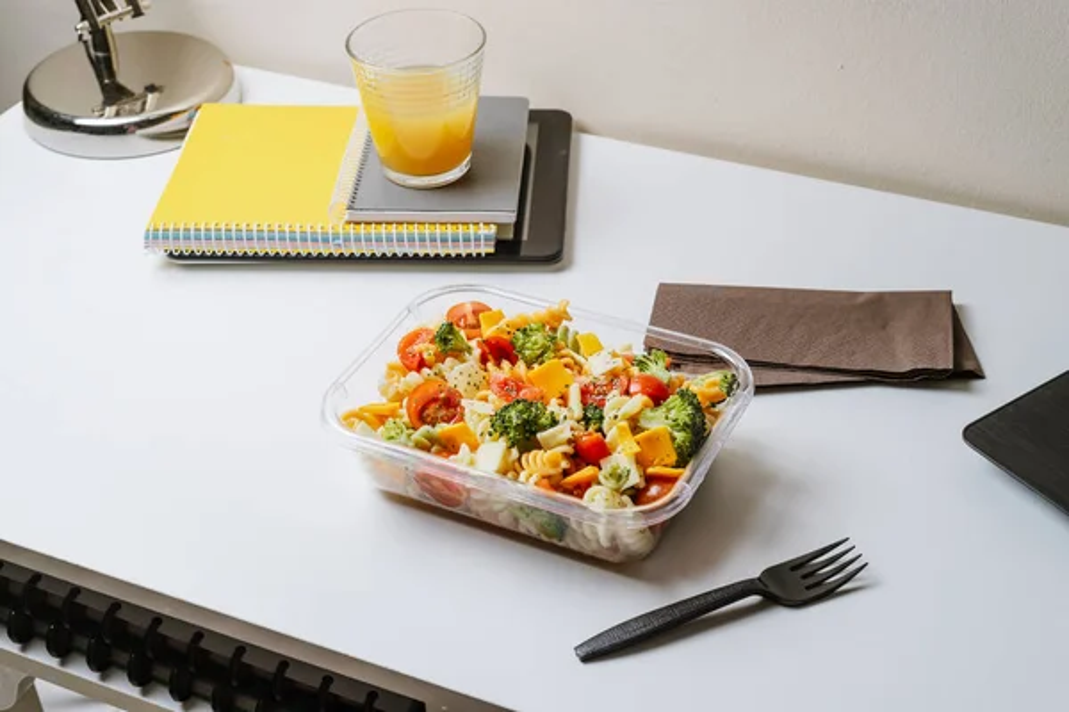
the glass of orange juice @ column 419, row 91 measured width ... 74mm.
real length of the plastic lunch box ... 201mm.
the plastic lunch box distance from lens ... 949mm.
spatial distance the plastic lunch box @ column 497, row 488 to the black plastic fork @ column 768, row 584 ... 146mm.
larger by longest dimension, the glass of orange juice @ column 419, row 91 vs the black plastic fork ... The black plastic fork.
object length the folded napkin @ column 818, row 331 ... 188mm.
